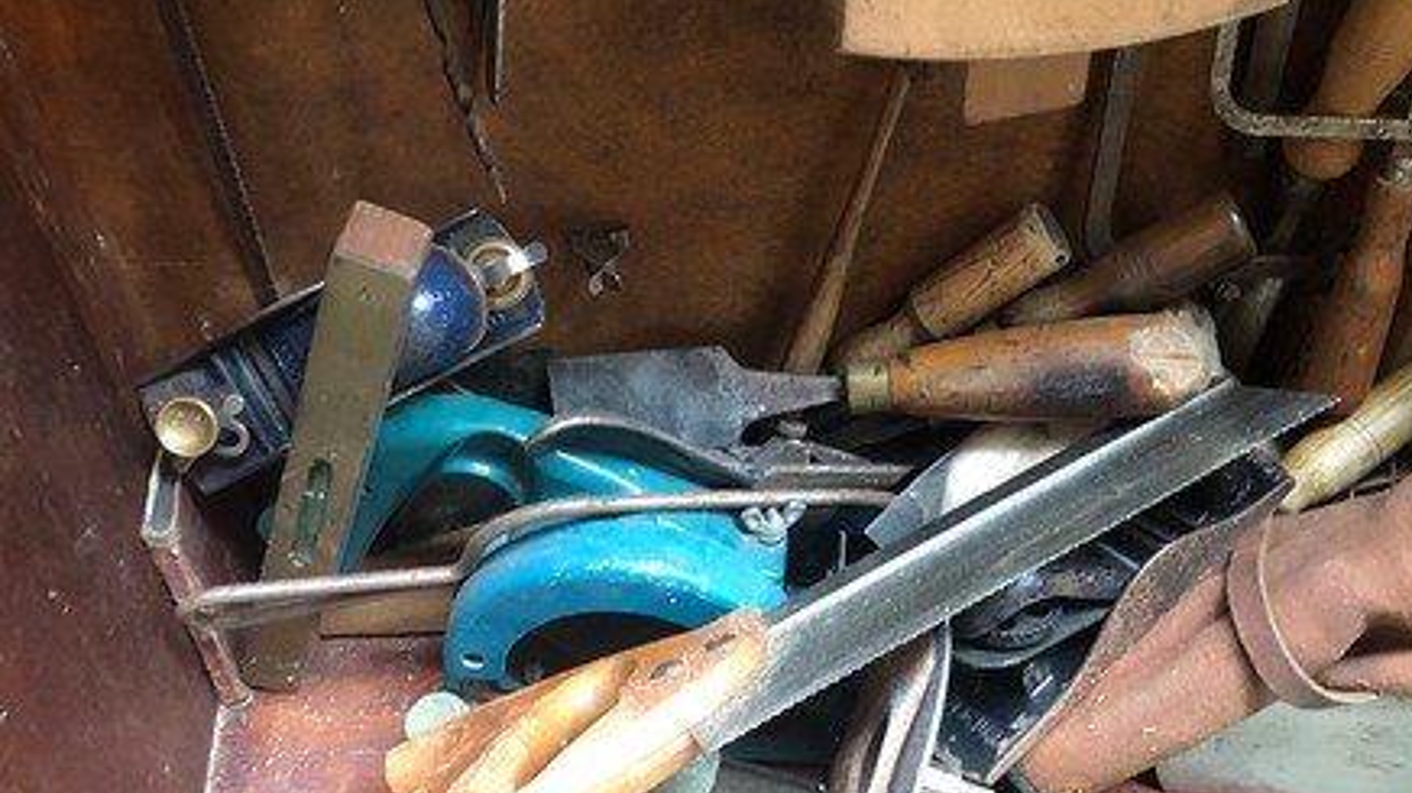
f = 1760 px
Input: Determine the length of the saw blade at [999, 542]. [centimetres]
Output: 23.5
Input: From the camera, how far is the saw blade at [999, 542] (centimetres)?
Output: 58.8
